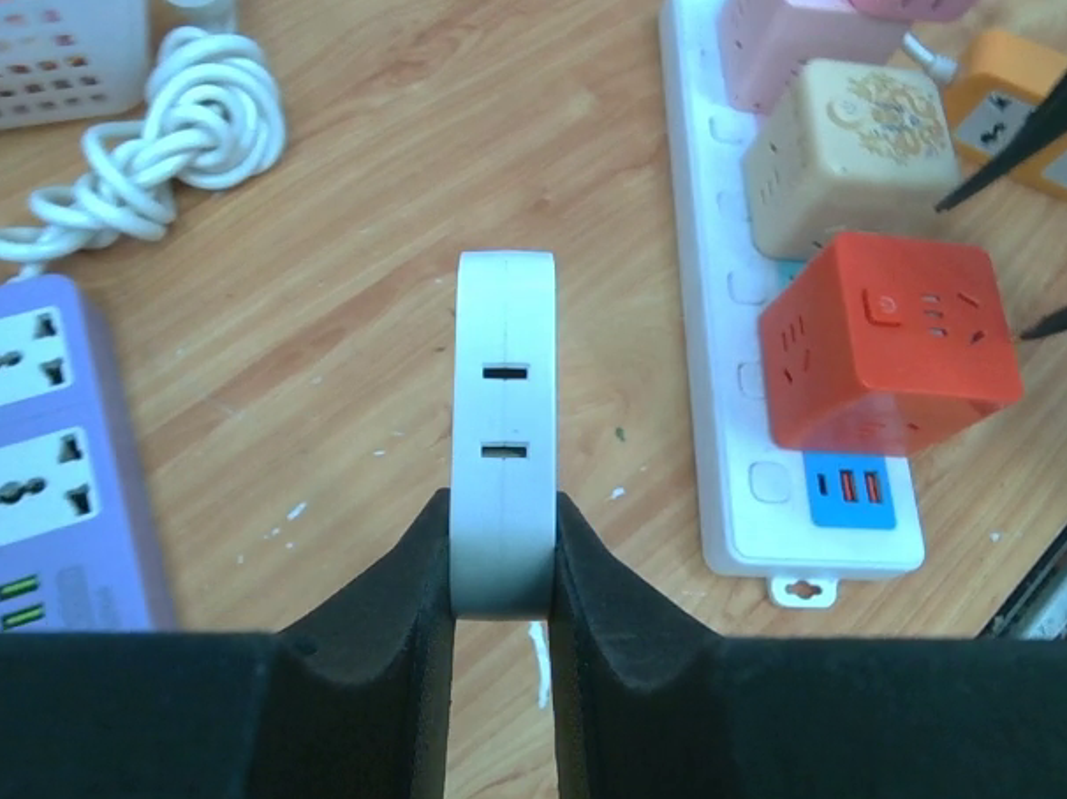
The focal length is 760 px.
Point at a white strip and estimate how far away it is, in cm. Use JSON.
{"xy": [504, 417], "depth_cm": 11.9}
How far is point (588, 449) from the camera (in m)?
0.313
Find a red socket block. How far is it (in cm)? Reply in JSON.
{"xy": [888, 349], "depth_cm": 24.0}
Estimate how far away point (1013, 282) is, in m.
0.371
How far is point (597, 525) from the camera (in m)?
0.301
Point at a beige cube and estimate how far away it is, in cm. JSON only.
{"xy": [851, 164], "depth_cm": 26.9}
